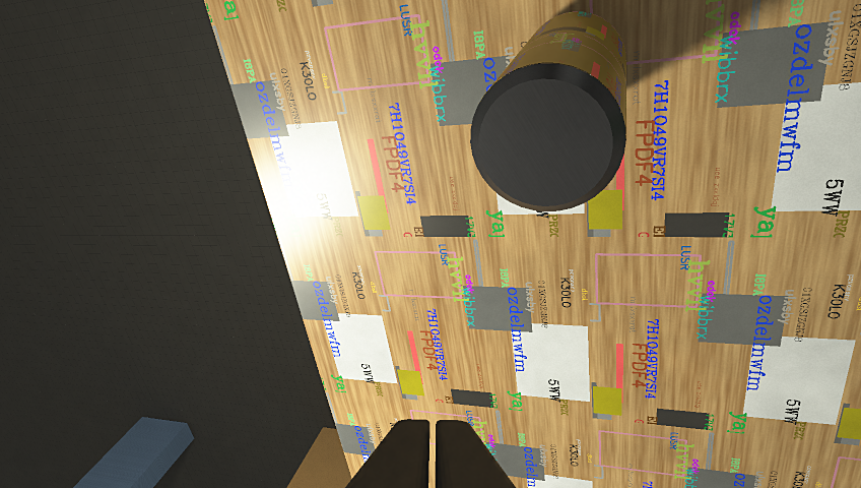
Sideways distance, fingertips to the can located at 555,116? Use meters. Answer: About 0.04 m right.
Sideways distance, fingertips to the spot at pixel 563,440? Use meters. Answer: About 0.10 m right.
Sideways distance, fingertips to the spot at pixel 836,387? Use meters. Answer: About 0.25 m right.
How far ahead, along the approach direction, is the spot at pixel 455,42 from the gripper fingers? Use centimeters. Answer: 25 cm in the pointing direction.
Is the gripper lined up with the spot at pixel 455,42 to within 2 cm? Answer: No
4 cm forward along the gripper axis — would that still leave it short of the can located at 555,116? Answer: Yes
